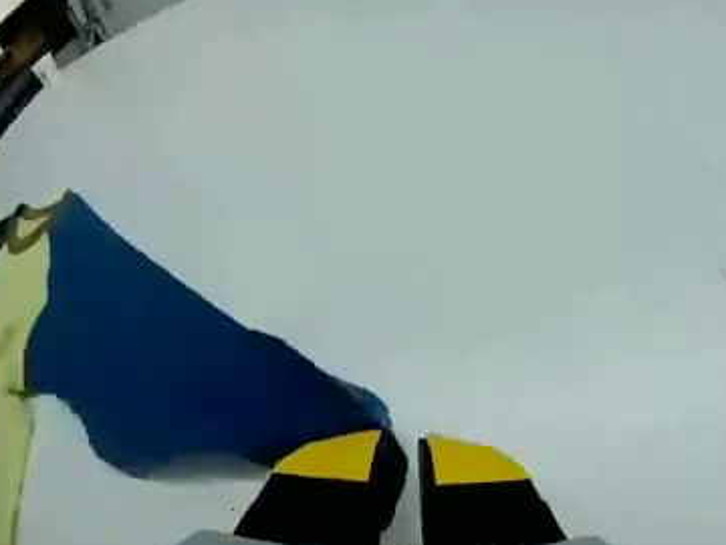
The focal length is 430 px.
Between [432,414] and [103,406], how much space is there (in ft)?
0.634

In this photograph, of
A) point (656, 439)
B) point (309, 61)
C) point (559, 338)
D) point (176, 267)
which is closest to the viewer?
point (656, 439)

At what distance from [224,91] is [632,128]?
0.388 metres

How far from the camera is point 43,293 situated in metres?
0.300

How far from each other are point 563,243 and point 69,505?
1.091ft

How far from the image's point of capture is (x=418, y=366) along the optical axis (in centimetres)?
19.3

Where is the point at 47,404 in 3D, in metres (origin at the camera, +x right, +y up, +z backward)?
(-0.230, -0.102, -0.237)

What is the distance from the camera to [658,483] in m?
0.129

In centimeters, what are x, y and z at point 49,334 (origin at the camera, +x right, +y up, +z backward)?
(-24.8, -5.4, -26.8)

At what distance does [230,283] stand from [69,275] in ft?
0.568

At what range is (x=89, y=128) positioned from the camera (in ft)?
1.634

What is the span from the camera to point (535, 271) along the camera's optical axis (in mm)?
202

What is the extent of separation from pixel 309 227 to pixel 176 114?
0.276 meters

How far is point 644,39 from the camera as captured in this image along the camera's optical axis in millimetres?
286

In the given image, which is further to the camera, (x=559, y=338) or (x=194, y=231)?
(x=194, y=231)

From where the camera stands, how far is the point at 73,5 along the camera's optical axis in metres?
1.719

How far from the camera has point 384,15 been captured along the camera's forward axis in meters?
0.420

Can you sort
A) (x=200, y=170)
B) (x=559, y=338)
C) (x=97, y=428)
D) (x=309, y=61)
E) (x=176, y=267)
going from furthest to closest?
(x=309, y=61), (x=200, y=170), (x=176, y=267), (x=97, y=428), (x=559, y=338)

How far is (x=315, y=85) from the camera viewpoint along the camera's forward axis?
0.361m

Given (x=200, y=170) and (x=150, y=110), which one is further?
(x=150, y=110)

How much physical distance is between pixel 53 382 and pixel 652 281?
1.250 ft

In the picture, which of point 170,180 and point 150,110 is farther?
point 150,110

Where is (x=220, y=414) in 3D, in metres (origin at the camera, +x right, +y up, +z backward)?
(-0.071, -0.072, -0.196)
